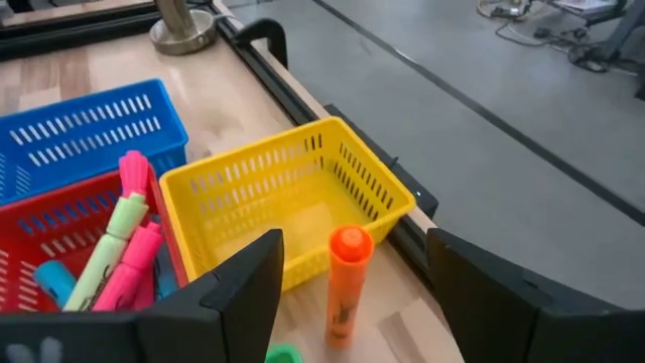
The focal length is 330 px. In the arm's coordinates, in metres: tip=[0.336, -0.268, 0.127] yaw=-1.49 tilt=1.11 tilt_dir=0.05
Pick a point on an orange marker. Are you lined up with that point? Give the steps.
Orange marker: pixel (345, 287)
Going straight down, the gripper lands at: (346, 276)
Gap right in the picture ≈ 0.001 m
Gap up in the picture ≈ 0.005 m, ignoring height (the point only appears below the landing spot because of the viewpoint)
Picture right, in the arm's axes = (cos(yaw), sin(yaw)) = (cos(-1.49), sin(-1.49)) = (0.081, -0.997)
Picture up, in the arm's axes = (-sin(yaw), cos(yaw)) = (0.997, 0.081)
Move = gap right × picture right + gap up × picture up = 0.001 × (0.081, -0.997) + 0.005 × (0.997, 0.081) = (0.005, -0.001) m
New position = tip + move = (0.336, -0.268) + (0.005, -0.001) = (0.341, -0.269) m
Length of the move = √(0.005² + (-0.001)²) = 0.005 m
Lined up (within 0.02 m)? 0.005 < 0.02, so yes
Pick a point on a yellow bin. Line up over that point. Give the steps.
Yellow bin: pixel (283, 203)
Going straight down, the gripper lands at: (346, 276)
Gap right in the picture ≈ -0.038 m
Gap up in the picture ≈ 0.123 m
Picture right, in the arm's axes = (cos(yaw), sin(yaw)) = (cos(-1.49), sin(-1.49)) = (0.081, -0.997)
Picture up, in the arm's axes = (-sin(yaw), cos(yaw)) = (0.997, 0.081)
Move = gap right × picture right + gap up × picture up = -0.038 × (0.081, -0.997) + 0.123 × (0.997, 0.081) = (0.120, 0.048) m
New position = tip + move = (0.336, -0.268) + (0.120, 0.048) = (0.456, -0.220) m
Length of the move = √(0.120² + 0.048²) = 0.129 m
Lined up already (within 0.02 m)? 0.129 ≥ 0.02, so no
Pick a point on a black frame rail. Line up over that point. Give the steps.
Black frame rail: pixel (281, 90)
Going straight down, the gripper lands at: (346, 276)
Gap right in the picture ≈ -0.054 m
Gap up in the picture ≈ 0.285 m
Picture right, in the arm's axes = (cos(yaw), sin(yaw)) = (cos(-1.49), sin(-1.49)) = (0.081, -0.997)
Picture up, in the arm's axes = (-sin(yaw), cos(yaw)) = (0.997, 0.081)
Move = gap right × picture right + gap up × picture up = -0.054 × (0.081, -0.997) + 0.285 × (0.997, 0.081) = (0.280, 0.077) m
New position = tip + move = (0.336, -0.268) + (0.280, 0.077) = (0.616, -0.191) m
Length of the move = √(0.280² + 0.077²) = 0.290 m
Lined up already (within 0.02 m)? 0.290 ≥ 0.02, so no
